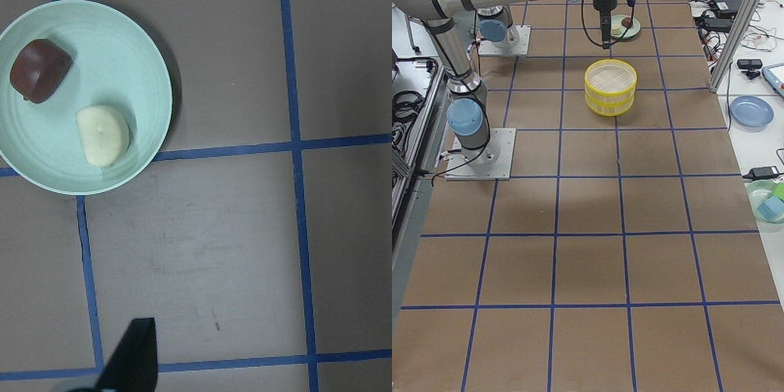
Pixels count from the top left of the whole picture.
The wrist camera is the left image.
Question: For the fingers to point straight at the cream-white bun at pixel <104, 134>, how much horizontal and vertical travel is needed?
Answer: 16.6 cm to the left, then 5.5 cm up.

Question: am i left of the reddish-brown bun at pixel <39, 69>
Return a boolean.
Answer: False

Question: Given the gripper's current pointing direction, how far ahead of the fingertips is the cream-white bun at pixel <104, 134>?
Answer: 29.7 cm.

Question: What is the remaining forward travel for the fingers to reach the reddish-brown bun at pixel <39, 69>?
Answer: 30.0 cm.

